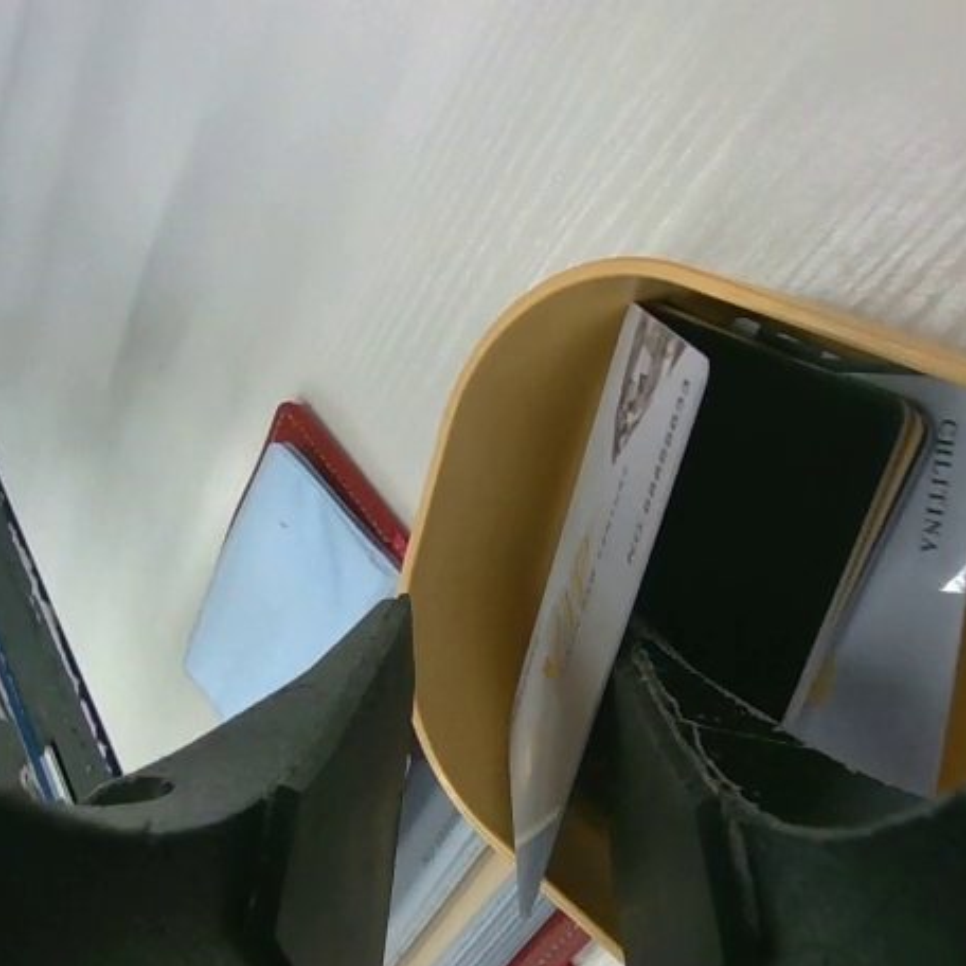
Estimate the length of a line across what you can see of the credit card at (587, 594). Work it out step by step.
Physical size ≈ 8.1 cm
Opposite edges: (512, 833), (672, 331)
Size in the image = sqrt((672 - 512)^2 + (833 - 331)^2) = 527 px
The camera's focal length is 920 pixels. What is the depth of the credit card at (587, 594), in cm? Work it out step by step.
Depth = focal length * physical size / size in the image = 920 * 8.1 / 527 = 14.1 cm
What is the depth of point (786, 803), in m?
0.07
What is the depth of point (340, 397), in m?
0.25
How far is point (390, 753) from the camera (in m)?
0.12
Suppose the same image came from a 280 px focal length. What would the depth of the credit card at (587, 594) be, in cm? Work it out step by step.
Depth = focal length * physical size / size in the image = 280 * 8.1 / 527 = 4.3 cm
